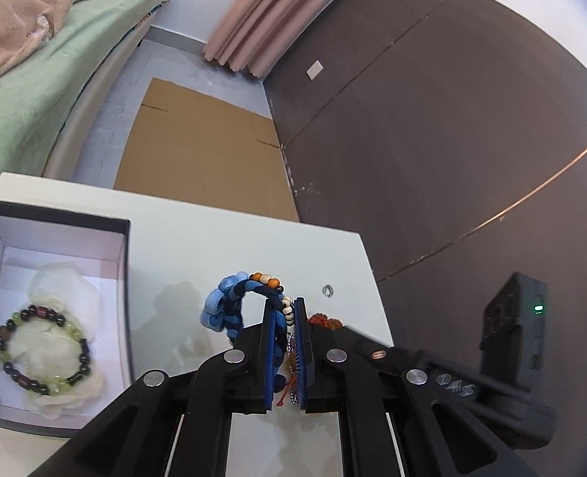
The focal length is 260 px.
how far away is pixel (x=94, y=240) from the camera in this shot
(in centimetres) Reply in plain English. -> From the viewpoint of this photo, pixel (x=94, y=240) is 12.5 centimetres away.
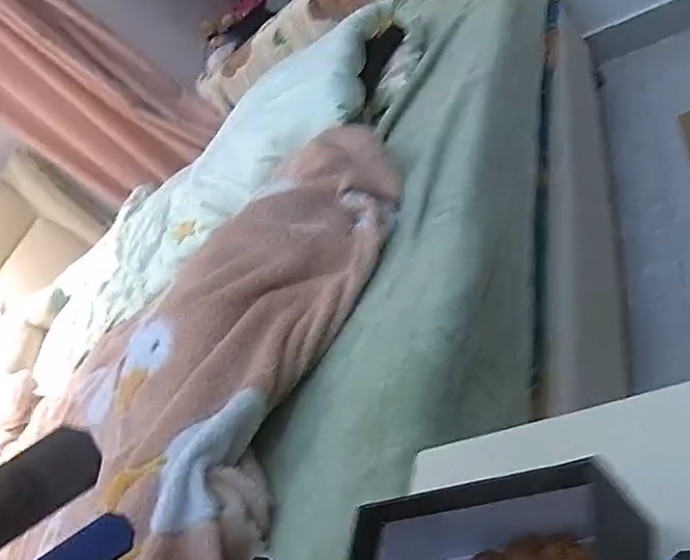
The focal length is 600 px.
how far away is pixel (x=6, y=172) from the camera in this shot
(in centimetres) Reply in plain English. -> From the viewpoint of this photo, pixel (x=6, y=172) is 227.9 centimetres away.
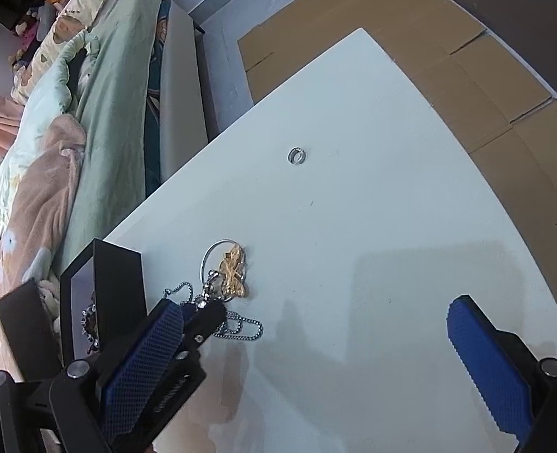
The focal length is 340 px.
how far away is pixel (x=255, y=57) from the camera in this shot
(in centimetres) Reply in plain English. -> From the viewpoint of this photo, pixel (x=255, y=57) is 111.8 centimetres away.
